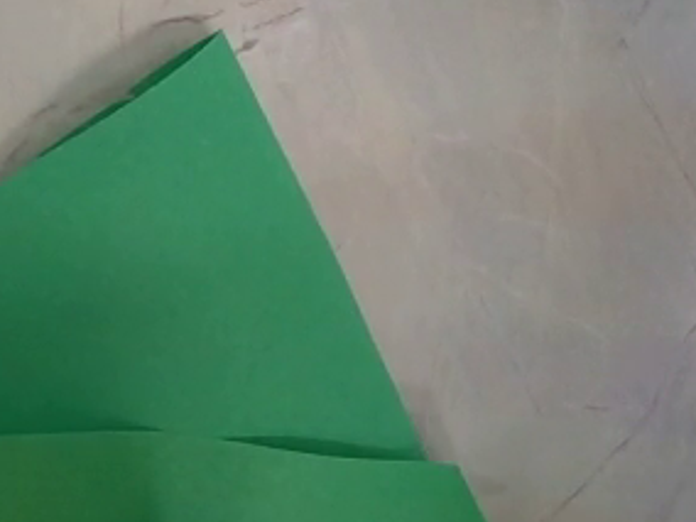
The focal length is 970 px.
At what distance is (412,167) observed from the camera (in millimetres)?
121

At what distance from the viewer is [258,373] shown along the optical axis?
0.10 meters

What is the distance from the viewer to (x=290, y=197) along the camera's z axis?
10.1 cm

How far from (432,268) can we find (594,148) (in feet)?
0.14

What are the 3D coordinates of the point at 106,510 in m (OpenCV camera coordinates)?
(-0.022, 0.023, 0.085)

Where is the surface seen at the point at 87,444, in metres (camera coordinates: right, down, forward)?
(-0.023, 0.017, 0.084)

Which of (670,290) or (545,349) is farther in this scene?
(670,290)

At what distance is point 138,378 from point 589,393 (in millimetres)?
86

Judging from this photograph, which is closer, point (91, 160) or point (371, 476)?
point (91, 160)

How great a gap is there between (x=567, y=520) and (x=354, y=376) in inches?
2.25

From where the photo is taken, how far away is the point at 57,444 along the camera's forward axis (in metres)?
0.08

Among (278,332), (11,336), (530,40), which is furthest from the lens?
(530,40)

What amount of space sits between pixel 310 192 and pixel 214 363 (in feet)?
0.08

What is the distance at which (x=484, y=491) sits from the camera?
0.13 m

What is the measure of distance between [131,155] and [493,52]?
63 millimetres

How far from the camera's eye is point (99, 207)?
8.5 centimetres

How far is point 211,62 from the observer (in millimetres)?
95

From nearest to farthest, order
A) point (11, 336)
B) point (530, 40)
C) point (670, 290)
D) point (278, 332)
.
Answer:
point (11, 336)
point (278, 332)
point (530, 40)
point (670, 290)

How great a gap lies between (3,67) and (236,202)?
2.7 centimetres

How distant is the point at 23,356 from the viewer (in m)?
0.08

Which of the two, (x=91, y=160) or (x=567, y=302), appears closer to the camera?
(x=91, y=160)

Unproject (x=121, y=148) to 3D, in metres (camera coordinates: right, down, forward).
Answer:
(-0.021, -0.010, 0.086)

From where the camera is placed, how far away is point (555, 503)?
14.7cm
